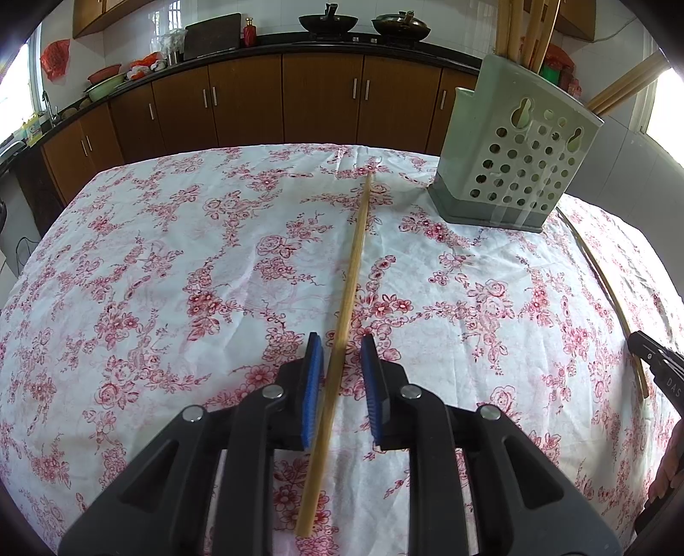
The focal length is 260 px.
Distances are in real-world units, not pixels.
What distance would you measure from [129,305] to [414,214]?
22.9 cm

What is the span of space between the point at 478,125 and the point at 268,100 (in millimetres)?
1283

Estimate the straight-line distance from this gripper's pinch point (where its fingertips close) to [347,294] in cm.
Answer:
3.4

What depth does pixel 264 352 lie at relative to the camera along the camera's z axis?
0.418 ft

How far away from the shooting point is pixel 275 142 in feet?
4.071

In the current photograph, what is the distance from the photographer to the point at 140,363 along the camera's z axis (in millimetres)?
112

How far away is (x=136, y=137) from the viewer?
1078 millimetres

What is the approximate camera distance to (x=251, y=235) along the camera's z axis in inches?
7.11

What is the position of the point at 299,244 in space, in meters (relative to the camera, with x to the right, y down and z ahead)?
(-0.028, -0.024, 0.178)

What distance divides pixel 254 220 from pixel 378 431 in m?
0.171

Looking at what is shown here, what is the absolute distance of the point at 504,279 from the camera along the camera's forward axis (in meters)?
0.170

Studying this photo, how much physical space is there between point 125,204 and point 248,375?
246 mm

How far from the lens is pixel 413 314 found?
0.148 m

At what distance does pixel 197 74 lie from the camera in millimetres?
874

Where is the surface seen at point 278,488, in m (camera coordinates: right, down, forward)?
(-0.027, 0.091, 0.086)

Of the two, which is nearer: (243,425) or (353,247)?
(243,425)

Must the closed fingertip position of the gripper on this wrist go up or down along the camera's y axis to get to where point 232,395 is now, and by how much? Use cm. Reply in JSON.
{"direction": "down", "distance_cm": 2.2}

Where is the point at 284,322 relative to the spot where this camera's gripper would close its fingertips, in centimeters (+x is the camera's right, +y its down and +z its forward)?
(-3.0, -1.1, 0.9)

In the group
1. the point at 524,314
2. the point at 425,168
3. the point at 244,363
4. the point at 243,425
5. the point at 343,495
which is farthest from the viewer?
the point at 425,168

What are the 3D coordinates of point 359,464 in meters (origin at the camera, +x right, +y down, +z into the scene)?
(0.009, 0.082, 0.095)

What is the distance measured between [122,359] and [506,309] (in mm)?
250

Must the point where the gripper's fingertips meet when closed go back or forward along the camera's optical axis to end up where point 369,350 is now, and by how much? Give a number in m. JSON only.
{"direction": "back", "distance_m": 0.027}

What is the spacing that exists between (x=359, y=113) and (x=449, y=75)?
1.694 feet

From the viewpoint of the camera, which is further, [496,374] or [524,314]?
[524,314]

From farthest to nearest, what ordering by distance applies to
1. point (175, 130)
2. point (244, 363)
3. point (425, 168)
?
point (175, 130) > point (425, 168) > point (244, 363)

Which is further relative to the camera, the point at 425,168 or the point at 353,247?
the point at 425,168

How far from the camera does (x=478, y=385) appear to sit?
0.120 metres
